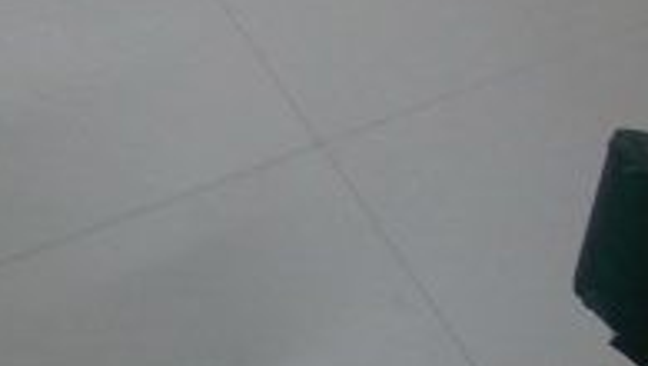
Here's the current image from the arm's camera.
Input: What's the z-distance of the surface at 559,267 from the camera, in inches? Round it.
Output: Close to 10 inches.
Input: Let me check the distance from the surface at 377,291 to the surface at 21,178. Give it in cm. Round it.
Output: About 11 centimetres apart.
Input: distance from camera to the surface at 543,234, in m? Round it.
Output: Roughly 0.26 metres.
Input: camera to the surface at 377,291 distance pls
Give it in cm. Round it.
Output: Close to 22 centimetres.
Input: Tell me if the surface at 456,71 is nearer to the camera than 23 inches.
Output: Yes
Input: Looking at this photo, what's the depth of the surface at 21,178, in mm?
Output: The surface at 21,178 sits about 195 millimetres away.
